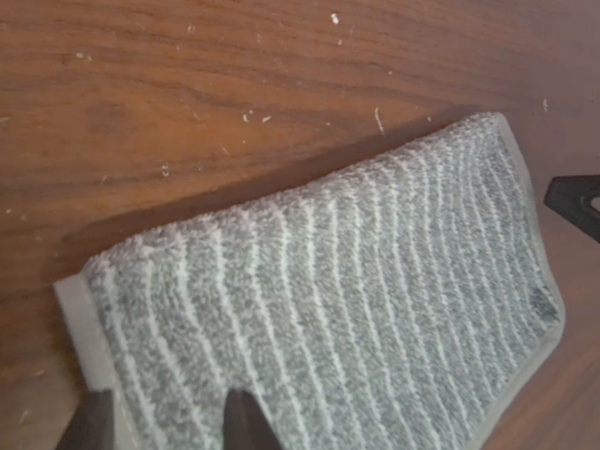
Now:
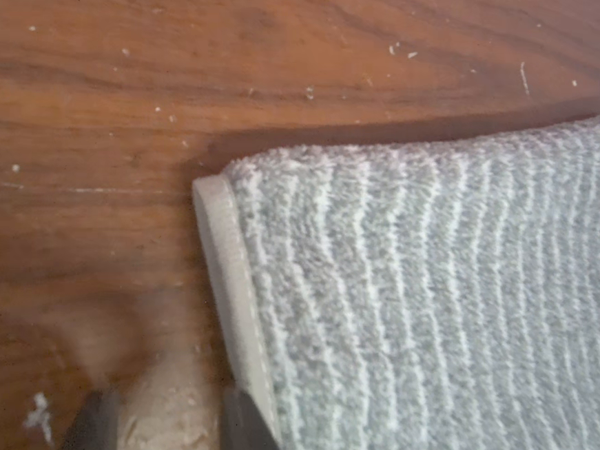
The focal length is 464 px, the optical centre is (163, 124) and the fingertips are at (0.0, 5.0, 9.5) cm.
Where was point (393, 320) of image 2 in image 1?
[266, 362]
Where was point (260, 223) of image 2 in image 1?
[119, 312]
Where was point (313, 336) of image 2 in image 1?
[180, 400]
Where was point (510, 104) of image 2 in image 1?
[366, 147]
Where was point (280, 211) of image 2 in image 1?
[140, 294]
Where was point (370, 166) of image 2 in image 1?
[222, 233]
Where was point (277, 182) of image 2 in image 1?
[132, 272]
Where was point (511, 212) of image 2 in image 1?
[363, 237]
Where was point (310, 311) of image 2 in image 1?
[175, 378]
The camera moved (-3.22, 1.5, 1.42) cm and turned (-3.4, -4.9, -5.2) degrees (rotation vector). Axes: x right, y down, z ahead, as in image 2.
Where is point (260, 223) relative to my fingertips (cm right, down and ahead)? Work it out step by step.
In image 1: (119, 312)
Lens distortion: small
Without the rotation = (119, 312) rotated by (3.4, 4.9, 5.2) degrees = (144, 277)
Shift in x = 144 − 260 = -116 px
Pixels from centre = 144 − 163 = -19 px
Depth = (focal length × move right − pixels from centre × move ahead) / shift = (464 × (-3.22) − (-19) × 1.42) / (-116) = (-1494.08 − (-26.98)) / (-116) = -1467.1 / (-116) = 12.6 cm
Right of the camera ≈ 2.6 cm
Down from the camera ≈ 2.5 cm
From the fingertips = (right, down, depth) − fingertips = (2.6, 2.5, 12.6) − (0.0, 5.0, 9.5) = (2.6, -2.5, 3.1) cm
Would the fingertips close on that exact spot? no
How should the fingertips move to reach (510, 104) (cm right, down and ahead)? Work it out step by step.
In image 1: (366, 147)
Lens distortion: small
Without the rotation = (366, 147) rotated by (3.4, 4.9, 5.2) degrees = (413, 141)
Shift in x = 413 − 510 = -97 px
Pixels from centre = 413 − 163 = 250 px
Depth = (focal length × move right − pixels from centre × move ahead) / shift = (464 × (-3.22) − 250 × 1.42) / (-97) = (-1494.08 − 355) / (-97) = -1849.08 / (-97) = 19.1 cm
Right of the camera = (x − centre x) × depth / focal length = (510 − 163) × 19.1 / 464 = 14.3 cm
Down from the camera = (y − centre y) × depth / focal length = (104 − 124) × 19.1 / 464 = -0.8 cm
From the fingertips = (right, down, depth) − fingertips = (14.3, -0.8, 19.1) − (0.0, 5.0, 9.5) = (14.3, -5.8, 9.6) cm
Would the fingertips close on that exact spot? no
